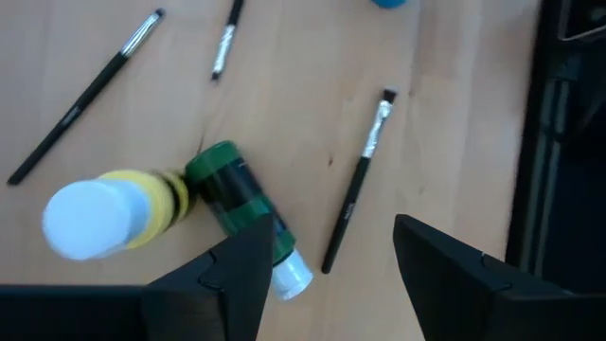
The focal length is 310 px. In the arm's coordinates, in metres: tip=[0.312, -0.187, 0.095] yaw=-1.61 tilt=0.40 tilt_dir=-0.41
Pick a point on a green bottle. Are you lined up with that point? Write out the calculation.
Green bottle: pixel (241, 213)
Spot straight below the gripper: (299, 205)
Error right in the image ~ -0.036 m
Error up in the image ~ -0.002 m
Image right, in the arm's axes = (cos(yaw), sin(yaw)) = (cos(-1.61), sin(-1.61)) = (-0.039, -0.999)
Image up, in the arm's axes = (-sin(yaw), cos(yaw)) = (0.999, -0.039)
Move = error right * image right + error up * image up = -0.036 * (-0.039, -0.999) + (-0.002) * (0.999, -0.039) = (-0.001, 0.036) m
Target = tip + move = (0.312, -0.187) + (-0.001, 0.036) = (0.311, -0.151) m
Length of the move = sqrt((-0.001)**2 + 0.036**2) = 0.036 m
Lined up (within 0.02 m)? 0.036 >= 0.02, so no
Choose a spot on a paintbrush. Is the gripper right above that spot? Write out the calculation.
Paintbrush: pixel (358, 185)
Spot straight below the gripper: (299, 205)
Error right in the image ~ 0.039 m
Error up in the image ~ 0.014 m
Image right, in the arm's axes = (cos(yaw), sin(yaw)) = (cos(-1.61), sin(-1.61)) = (-0.039, -0.999)
Image up, in the arm's axes = (-sin(yaw), cos(yaw)) = (0.999, -0.039)
Move = error right * image right + error up * image up = 0.039 * (-0.039, -0.999) + 0.014 * (0.999, -0.039) = (0.012, -0.040) m
Target = tip + move = (0.312, -0.187) + (0.012, -0.040) = (0.324, -0.227) m
Length of the move = sqrt(0.012**2 + (-0.040)**2) = 0.042 m
Lined up (within 0.02 m)? 0.042 >= 0.02, so no
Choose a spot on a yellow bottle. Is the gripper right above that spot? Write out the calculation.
Yellow bottle: pixel (114, 213)
Spot straight below the gripper: (299, 205)
Error right in the image ~ -0.075 m
Error up in the image ~ 0.005 m, ignoring height (the point only appears below the landing spot because of the viewpoint)
Image right, in the arm's axes = (cos(yaw), sin(yaw)) = (cos(-1.61), sin(-1.61)) = (-0.039, -0.999)
Image up, in the arm's axes = (-sin(yaw), cos(yaw)) = (0.999, -0.039)
Move = error right * image right + error up * image up = -0.075 * (-0.039, -0.999) + 0.005 * (0.999, -0.039) = (0.008, 0.075) m
Target = tip + move = (0.312, -0.187) + (0.008, 0.075) = (0.320, -0.112) m
Length of the move = sqrt(0.008**2 + 0.075**2) = 0.075 m
Lined up (within 0.02 m)? 0.075 >= 0.02, so no
